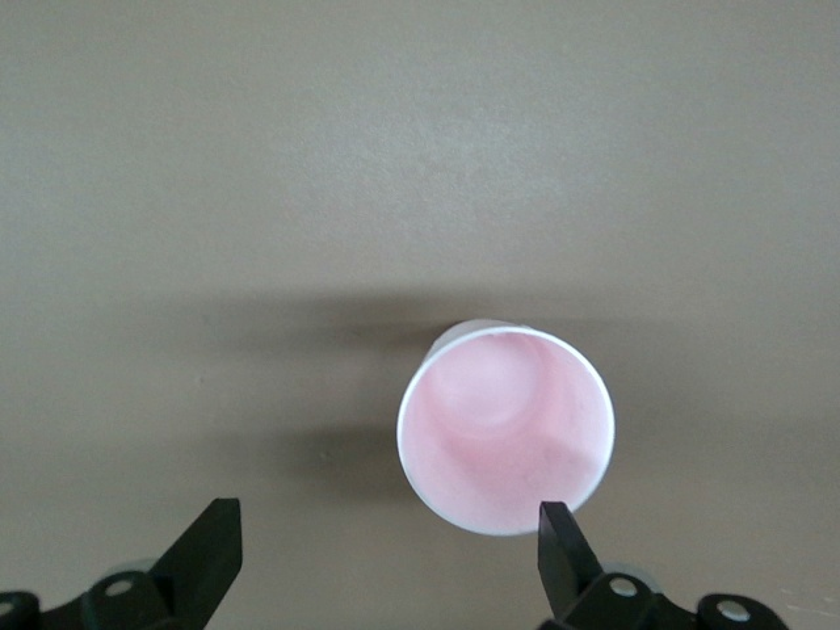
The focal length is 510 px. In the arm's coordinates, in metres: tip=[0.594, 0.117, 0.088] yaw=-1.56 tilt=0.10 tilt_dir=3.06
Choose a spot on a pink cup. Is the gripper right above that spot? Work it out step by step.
Pink cup: at (505, 427)
Spot straight below the gripper: (405, 409)
Offset right in the picture ≈ 0.049 m
Offset up in the picture ≈ -0.005 m
Picture right, in the arm's axes = (cos(yaw), sin(yaw)) = (cos(-1.56), sin(-1.56)) = (0.011, -1.000)
Picture up, in the arm's axes = (-sin(yaw), cos(yaw)) = (1.000, 0.011)
Move = offset right * picture right + offset up * picture up = 0.049 * (0.011, -1.000) + (-0.005) * (1.000, 0.011) = (-0.004, -0.049) m
New position = tip + move = (0.594, 0.117) + (-0.004, -0.049) = (0.590, 0.068) m
Length of the move = sqrt((-0.004)^2 + (-0.049)^2) = 0.049 m
Lined up (within 0.02 m)? 0.049 >= 0.02, so no
